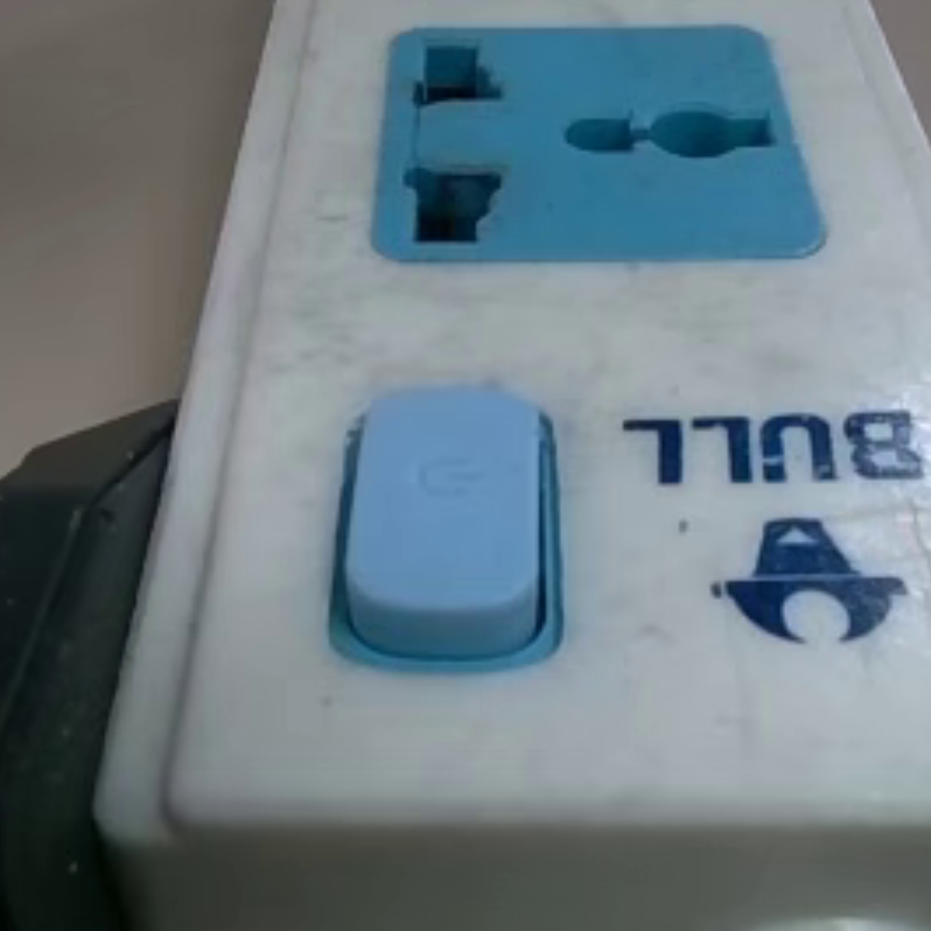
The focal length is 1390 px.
The pale blue switch: how wide?

0.010 m

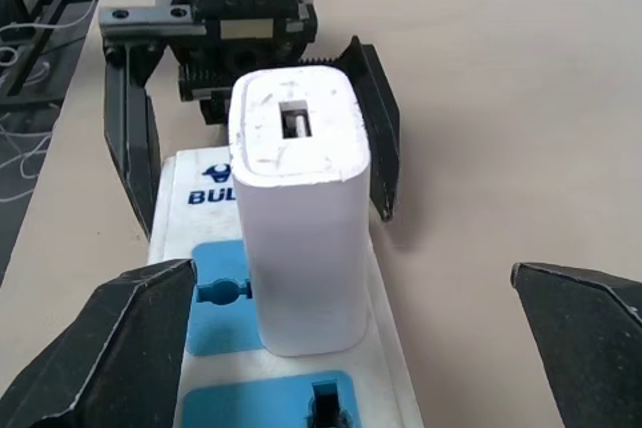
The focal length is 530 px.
The white charger: how wide?

0.023 m

